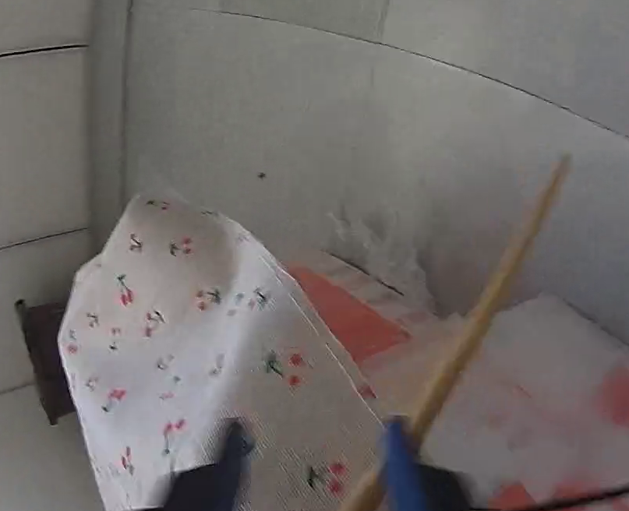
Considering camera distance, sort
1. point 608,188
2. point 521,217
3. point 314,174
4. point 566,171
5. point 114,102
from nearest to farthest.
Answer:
point 608,188, point 566,171, point 521,217, point 314,174, point 114,102

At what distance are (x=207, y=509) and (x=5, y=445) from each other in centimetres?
113.2

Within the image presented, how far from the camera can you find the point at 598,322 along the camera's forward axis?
0.258m

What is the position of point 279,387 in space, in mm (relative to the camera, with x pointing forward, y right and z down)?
(141, -11, 40)

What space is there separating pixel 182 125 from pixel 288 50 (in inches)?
11.54

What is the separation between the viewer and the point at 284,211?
1.704 feet

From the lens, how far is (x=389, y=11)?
34.9 centimetres

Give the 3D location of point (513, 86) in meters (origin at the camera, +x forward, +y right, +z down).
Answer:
(0.280, 0.127, -0.113)

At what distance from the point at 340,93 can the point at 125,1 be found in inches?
25.53

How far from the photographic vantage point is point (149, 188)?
864 millimetres

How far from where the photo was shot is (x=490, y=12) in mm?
279

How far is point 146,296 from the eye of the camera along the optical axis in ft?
0.736

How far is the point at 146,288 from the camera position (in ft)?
0.740

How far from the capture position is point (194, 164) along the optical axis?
68.5 cm

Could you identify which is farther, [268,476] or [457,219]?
[457,219]

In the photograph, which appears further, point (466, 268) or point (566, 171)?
point (466, 268)

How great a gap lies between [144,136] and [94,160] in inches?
6.48

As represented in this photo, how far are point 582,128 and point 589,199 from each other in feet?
0.140

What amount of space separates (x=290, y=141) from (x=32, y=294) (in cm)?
79.0

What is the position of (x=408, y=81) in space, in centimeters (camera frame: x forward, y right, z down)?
(34.9, 7.1, -13.5)

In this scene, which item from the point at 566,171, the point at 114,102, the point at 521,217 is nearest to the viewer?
the point at 566,171

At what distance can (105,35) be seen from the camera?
802mm

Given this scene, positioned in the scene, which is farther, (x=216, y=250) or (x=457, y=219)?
(x=457, y=219)
